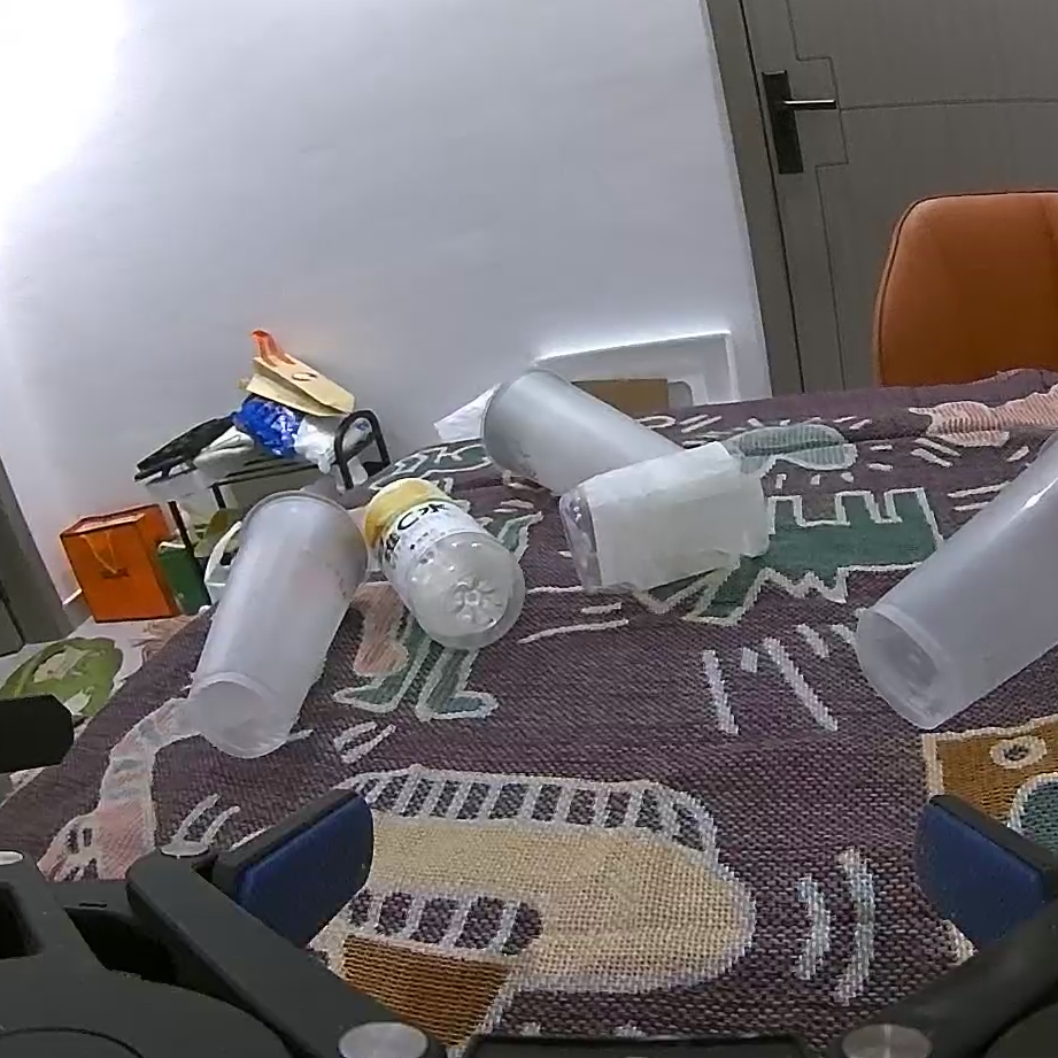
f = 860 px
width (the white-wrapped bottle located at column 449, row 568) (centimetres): 5.8
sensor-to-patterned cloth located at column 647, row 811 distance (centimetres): 32.5
